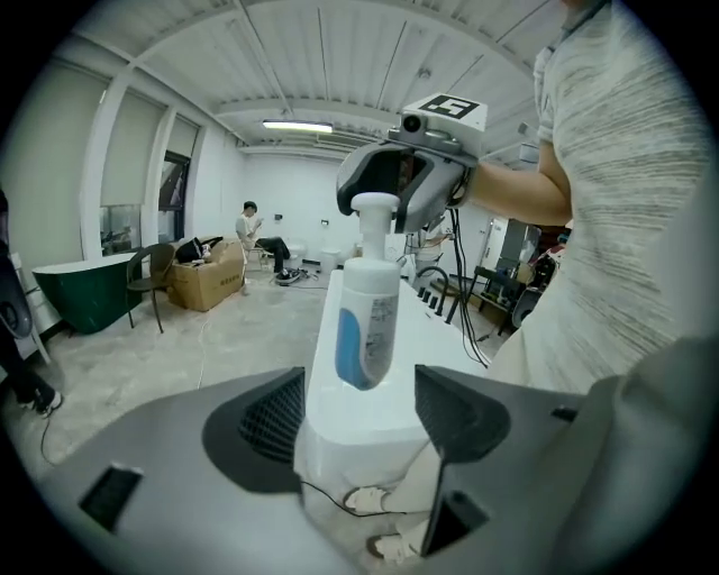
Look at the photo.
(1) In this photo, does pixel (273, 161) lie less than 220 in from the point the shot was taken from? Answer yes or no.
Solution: yes
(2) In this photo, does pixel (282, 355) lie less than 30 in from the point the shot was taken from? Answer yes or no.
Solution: no
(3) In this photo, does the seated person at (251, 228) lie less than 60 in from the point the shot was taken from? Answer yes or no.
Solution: no
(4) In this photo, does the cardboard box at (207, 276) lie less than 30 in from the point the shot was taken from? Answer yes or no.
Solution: no
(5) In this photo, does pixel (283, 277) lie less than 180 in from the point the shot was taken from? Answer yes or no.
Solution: yes
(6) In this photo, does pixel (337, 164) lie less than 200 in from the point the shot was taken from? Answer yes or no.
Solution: yes
